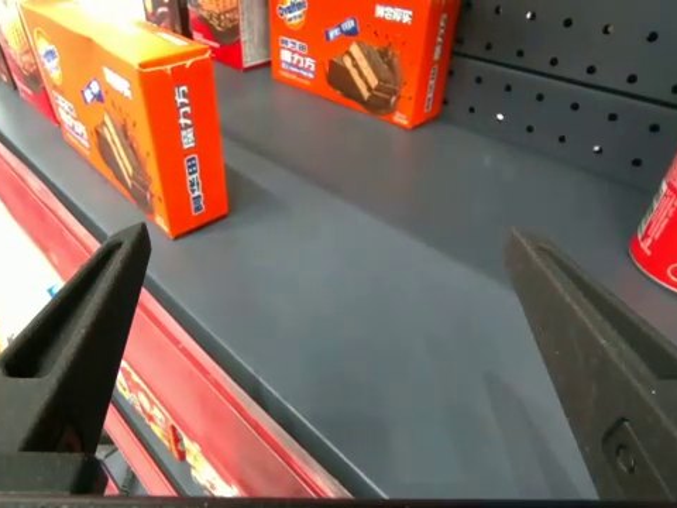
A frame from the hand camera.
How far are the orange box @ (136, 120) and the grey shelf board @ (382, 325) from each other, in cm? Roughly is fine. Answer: About 17 centimetres.
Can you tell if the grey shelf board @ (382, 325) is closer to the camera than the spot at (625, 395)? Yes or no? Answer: No.
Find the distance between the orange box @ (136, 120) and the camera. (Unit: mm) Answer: About 243 millimetres.
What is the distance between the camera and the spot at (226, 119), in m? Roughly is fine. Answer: About 0.40 metres.
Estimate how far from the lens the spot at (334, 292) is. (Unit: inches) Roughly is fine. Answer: About 10 inches.
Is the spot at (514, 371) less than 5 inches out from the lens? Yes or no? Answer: No.
